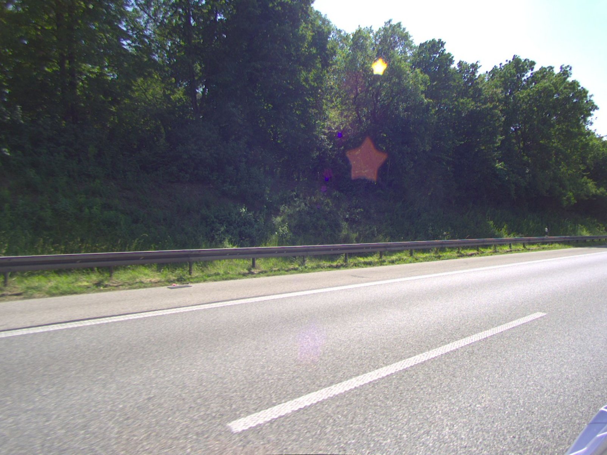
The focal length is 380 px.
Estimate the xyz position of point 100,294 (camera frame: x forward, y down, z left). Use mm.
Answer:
(8058, 1353, 4280)

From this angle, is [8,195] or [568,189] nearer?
[8,195]

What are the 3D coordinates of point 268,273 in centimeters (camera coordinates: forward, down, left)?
(1112, 130, 102)

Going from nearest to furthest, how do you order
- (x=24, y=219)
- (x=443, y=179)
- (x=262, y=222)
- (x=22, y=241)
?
1. (x=22, y=241)
2. (x=24, y=219)
3. (x=262, y=222)
4. (x=443, y=179)

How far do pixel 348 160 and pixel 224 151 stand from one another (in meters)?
9.96

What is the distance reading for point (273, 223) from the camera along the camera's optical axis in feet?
58.0

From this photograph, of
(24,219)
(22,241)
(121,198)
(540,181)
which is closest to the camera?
(22,241)

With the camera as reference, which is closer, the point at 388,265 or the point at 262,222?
the point at 388,265

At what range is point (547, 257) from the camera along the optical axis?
1743 cm

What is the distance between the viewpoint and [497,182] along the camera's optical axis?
33939 mm

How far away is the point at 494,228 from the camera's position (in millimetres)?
28530

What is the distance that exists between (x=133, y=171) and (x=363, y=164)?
15170 mm

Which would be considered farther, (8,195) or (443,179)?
(443,179)

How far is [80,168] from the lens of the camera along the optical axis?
15215 millimetres

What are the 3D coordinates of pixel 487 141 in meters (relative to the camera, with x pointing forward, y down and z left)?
(31.21, -6.93, -15.42)

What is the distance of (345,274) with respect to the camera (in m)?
11.3

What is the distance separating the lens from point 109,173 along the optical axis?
16.0m

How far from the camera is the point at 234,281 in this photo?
9.97 metres

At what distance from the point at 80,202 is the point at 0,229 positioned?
264cm

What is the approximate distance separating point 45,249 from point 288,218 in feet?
33.5

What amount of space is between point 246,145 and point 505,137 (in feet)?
104

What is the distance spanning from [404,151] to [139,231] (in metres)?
17.9

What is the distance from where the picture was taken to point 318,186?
922 inches
